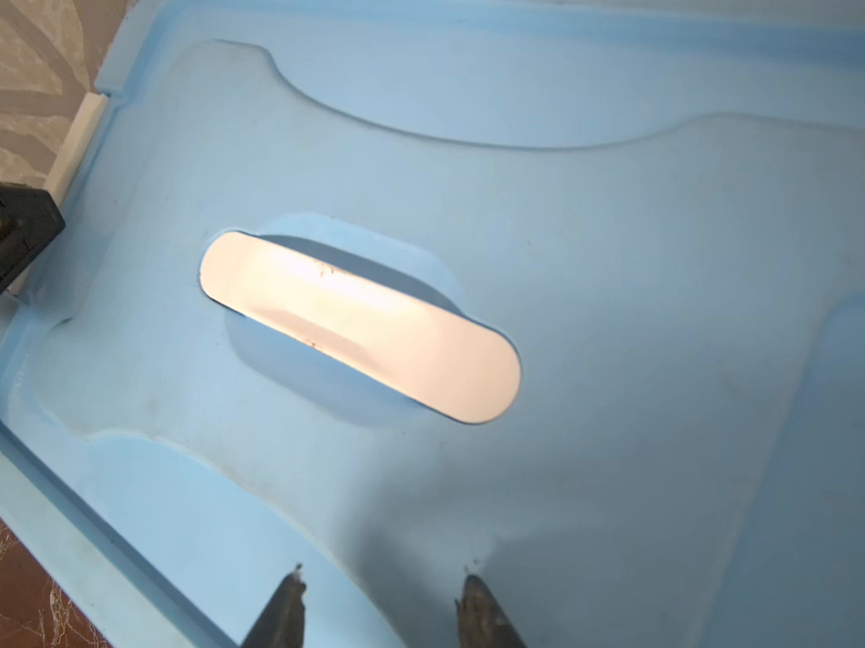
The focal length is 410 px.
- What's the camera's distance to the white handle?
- The depth is 4.8 in.
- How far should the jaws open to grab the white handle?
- The white handle: about 1.0 in.
